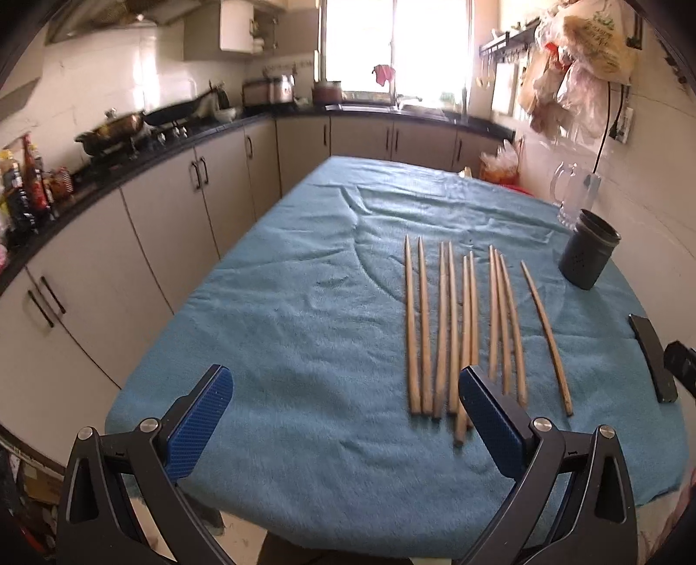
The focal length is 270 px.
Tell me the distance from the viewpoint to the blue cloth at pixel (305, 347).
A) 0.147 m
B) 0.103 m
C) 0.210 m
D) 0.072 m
C
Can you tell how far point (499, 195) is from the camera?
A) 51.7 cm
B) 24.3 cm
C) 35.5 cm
A
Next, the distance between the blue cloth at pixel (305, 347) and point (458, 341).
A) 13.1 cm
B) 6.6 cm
A
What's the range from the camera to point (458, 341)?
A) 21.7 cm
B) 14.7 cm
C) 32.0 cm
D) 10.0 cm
A
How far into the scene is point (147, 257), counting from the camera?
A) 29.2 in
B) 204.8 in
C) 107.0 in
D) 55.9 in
A
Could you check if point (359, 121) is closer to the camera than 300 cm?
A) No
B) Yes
B
